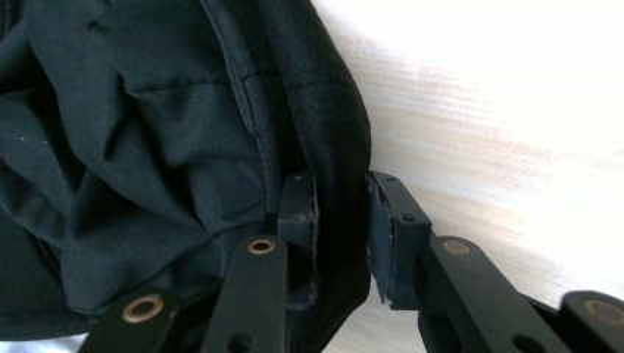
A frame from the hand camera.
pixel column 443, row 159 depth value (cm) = 13.0
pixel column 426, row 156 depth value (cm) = 13.2
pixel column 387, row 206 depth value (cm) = 8.3
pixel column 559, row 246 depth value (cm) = 11.8
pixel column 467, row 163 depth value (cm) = 12.7
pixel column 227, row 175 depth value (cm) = 12.6
